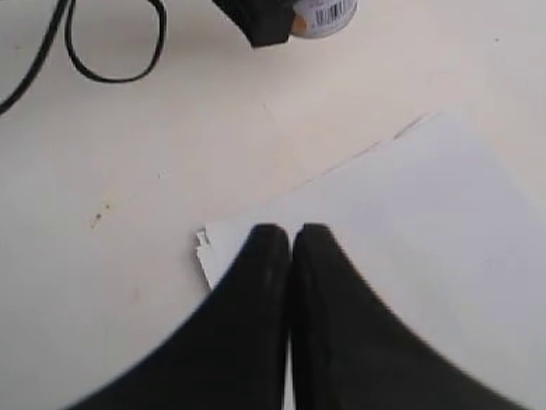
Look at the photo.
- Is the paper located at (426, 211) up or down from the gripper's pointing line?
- Down.
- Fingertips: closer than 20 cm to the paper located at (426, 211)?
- No.
